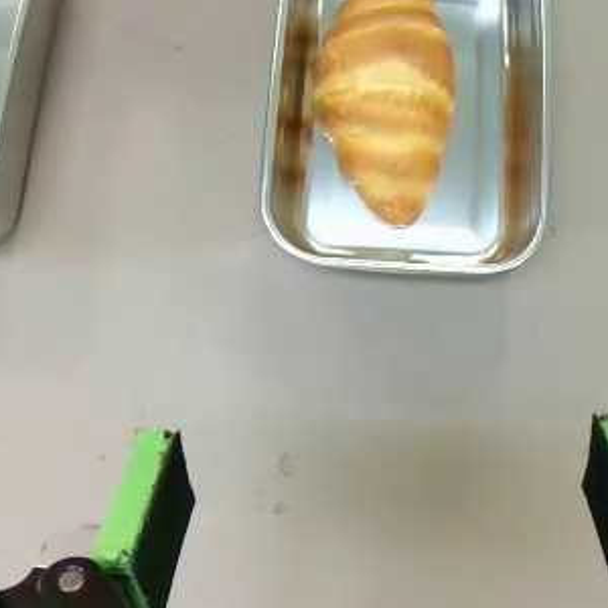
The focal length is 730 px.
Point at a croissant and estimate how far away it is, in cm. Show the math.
Position in the image: (382, 78)
Edge pixels: (315, 81), (453, 91)
Size in pixels = √((453 − 315)² + (91 − 81)²) = 138 px
Real size ≈ 6.6 cm
Depth = focal length × real size / size in pixels = 730 × 6.6 / 138 = 34.9 cm
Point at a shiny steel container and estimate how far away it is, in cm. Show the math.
Position in the image: (481, 223)
Edge pixels: (272, 81), (545, 93)
Size in pixels = √((545 − 272)² + (93 − 81)²) = 273 px
Real size ≈ 12.7 cm
Depth = focal length × real size / size in pixels = 730 × 12.7 / 273 = 34.0 cm
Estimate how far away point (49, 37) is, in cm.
38.2
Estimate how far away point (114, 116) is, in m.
0.38
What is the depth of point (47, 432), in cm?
35.7
